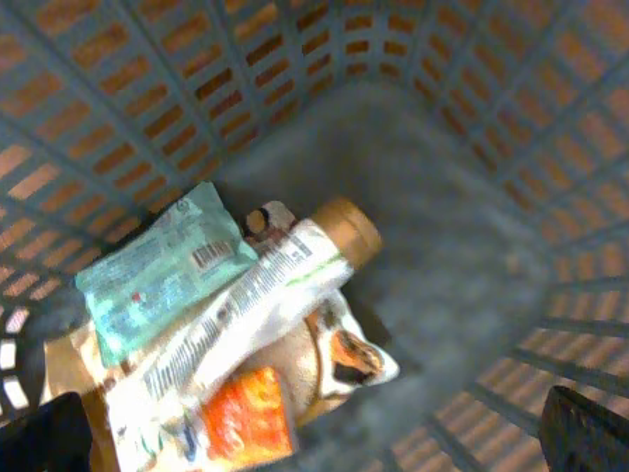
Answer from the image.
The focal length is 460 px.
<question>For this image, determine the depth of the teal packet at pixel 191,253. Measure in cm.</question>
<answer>30.4 centimeters</answer>
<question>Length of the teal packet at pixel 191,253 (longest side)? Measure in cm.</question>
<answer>11.4 centimeters</answer>
